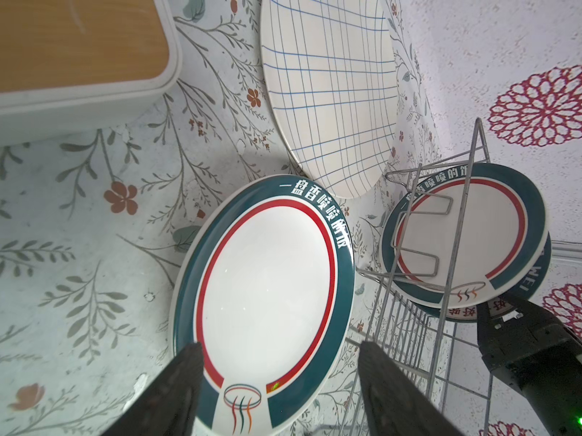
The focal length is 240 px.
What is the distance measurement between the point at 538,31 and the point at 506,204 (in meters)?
0.320

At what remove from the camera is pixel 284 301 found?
23.6 centimetres

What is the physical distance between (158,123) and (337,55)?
0.215m

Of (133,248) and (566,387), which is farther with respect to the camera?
(566,387)

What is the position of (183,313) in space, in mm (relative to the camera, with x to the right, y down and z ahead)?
(-64, 53, 142)

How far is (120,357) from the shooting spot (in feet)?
0.480

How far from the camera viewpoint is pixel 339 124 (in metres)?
0.284

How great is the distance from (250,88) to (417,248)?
0.283m

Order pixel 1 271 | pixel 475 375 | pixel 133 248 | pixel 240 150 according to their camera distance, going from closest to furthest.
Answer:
pixel 1 271
pixel 133 248
pixel 240 150
pixel 475 375

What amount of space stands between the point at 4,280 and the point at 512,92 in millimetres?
709

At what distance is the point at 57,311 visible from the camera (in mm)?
125

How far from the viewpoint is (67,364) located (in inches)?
5.08

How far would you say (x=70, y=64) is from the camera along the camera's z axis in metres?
0.082

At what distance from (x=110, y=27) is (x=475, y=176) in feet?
1.233

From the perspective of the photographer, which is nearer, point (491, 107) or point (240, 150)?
point (240, 150)

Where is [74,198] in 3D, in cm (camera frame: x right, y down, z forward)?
(-11.8, -1.0, 12.7)

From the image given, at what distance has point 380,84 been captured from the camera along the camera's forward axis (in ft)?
1.139

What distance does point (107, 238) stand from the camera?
139mm

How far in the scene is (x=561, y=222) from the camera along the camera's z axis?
0.674 metres

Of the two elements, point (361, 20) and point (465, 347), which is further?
point (465, 347)

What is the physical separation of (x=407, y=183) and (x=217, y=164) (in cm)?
36.4

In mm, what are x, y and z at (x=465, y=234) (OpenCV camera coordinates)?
(206, 19, 299)

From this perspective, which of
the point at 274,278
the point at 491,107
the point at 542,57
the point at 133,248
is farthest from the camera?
the point at 491,107
